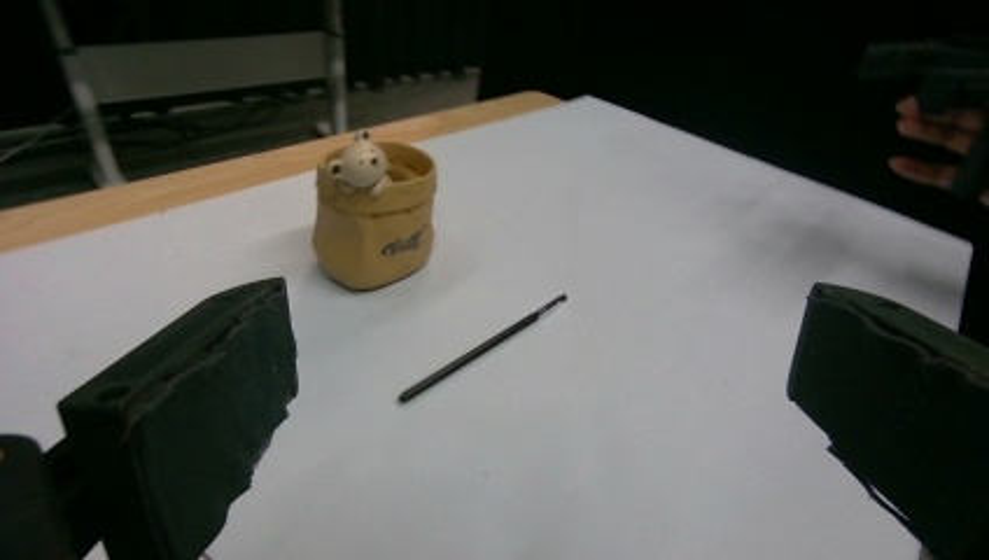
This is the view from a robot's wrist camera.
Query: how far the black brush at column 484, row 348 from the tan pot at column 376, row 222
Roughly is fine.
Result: 0.10 meters.
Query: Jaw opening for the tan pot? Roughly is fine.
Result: 0.07 meters.
